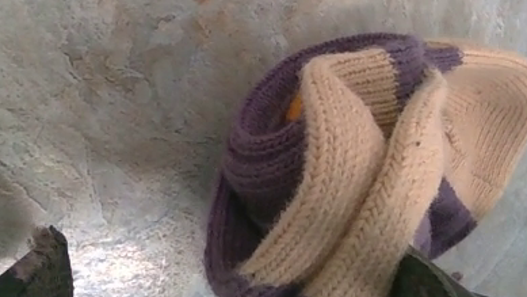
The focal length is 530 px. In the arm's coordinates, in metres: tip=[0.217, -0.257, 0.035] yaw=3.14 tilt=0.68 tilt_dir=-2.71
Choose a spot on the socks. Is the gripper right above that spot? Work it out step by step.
Socks: pixel (363, 187)
Going straight down, the gripper lands at: (219, 264)
Gap right in the picture ≈ 0.020 m
Gap up in the picture ≈ 0.015 m
Picture right, in the arm's axes = (cos(yaw), sin(yaw)) = (cos(3.14), sin(3.14)) = (-1.000, 0.002)
Picture up, in the arm's axes = (-sin(yaw), cos(yaw)) = (-0.002, -1.000)
Move = gap right * picture right + gap up * picture up = 0.020 * (-1.000, 0.002) + 0.015 * (-0.002, -1.000) = (-0.020, -0.015) m
New position = tip + move = (0.217, -0.257) + (-0.020, -0.015) = (0.197, -0.272) m
Distance to move = sqrt((-0.020)^2 + (-0.015)^2) = 0.025 m
Lined up (within 0.02 m)? 0.025 >= 0.02, so no
